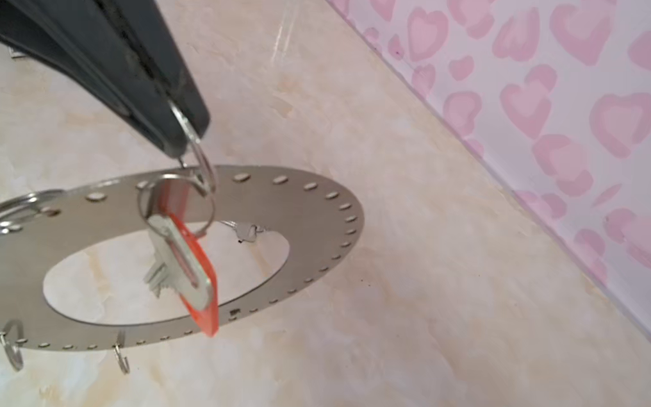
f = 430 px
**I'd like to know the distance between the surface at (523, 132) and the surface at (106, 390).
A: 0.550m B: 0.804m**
A

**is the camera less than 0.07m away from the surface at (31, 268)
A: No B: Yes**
A

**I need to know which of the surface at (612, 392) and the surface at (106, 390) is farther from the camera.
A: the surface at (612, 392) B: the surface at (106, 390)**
A

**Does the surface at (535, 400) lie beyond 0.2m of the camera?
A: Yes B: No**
A

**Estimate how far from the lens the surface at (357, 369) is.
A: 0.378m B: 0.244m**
A

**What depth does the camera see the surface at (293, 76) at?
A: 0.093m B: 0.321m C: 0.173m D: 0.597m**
D

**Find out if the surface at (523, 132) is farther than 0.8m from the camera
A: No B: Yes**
A

